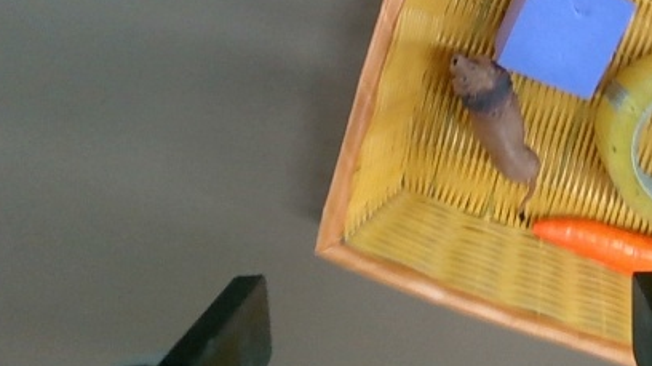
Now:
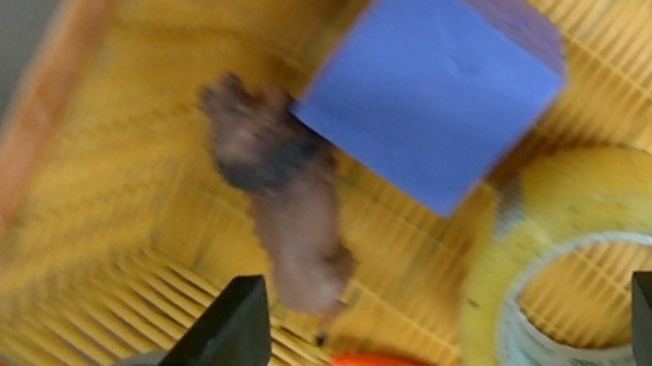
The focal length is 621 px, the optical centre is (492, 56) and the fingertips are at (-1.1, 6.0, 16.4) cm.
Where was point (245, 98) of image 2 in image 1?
[471, 60]
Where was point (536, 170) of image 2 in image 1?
[623, 74]
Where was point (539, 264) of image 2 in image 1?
[645, 118]
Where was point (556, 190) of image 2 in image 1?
[642, 75]
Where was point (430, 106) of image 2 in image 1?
[569, 38]
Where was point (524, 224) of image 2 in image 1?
[630, 96]
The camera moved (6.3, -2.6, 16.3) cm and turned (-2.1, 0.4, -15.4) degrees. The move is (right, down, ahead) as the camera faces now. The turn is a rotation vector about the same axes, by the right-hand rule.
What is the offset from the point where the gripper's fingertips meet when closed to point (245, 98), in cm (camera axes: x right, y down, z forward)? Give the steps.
In image 1: (471, 60)
Lens distortion: small
Without the rotation = (471, 60) rotated by (2.1, -0.4, 15.4) degrees = (469, 31)
Shift in x = 469 - 245 = 224 px
Pixels from centre = 469 - 492 = -23 px
Depth = (focal length × move right - pixels from centre × move ahead) / shift = (621 × 6.3 - (-23) × 16.3) / 224 = (3912.3 - (-374.9)) / 224 = 4287.2 / 224 = 19.1 cm
Right of the camera = (x - centre x) × depth / focal length = (245 - 492) × 19.1 / 621 = -7.6 cm
Down from the camera = (y - centre y) × depth / focal length = (98 - 56) × 19.1 / 621 = 1.3 cm
From the fingertips = (right, down, depth) - fingertips = (-7.6, 1.3, 19.1) - (-1.1, 6.0, 16.4) = (-6.5, -4.7, 2.7) cm
Between the fingers? no
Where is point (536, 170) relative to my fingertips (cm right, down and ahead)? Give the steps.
In image 1: (623, 74)
Lens distortion: small
Without the rotation = (623, 74) rotated by (2.1, -0.4, 15.4) degrees = (612, 85)
Shift in y = 85 - 170 = -85 px
Pixels from centre = 85 - 56 = 29 px
Depth = (focal length × move down - pixels from centre × move ahead) / shift = (621 × (-2.6) - 29 × 16.3) / (-85) = (-1614.6 - 472.7) / (-85) = -2087.3 / (-85) = 24.6 cm
Right of the camera = (x - centre x) × depth / focal length = (536 - 492) × 24.6 / 621 = 1.7 cm
Down from the camera = (y - centre y) × depth / focal length = (170 - 56) × 24.6 / 621 = 4.5 cm
From the fingertips = (right, down, depth) - fingertips = (1.7, 4.5, 24.6) - (-1.1, 6.0, 16.4) = (2.8, -1.5, 8.2) cm
Between the fingers? no
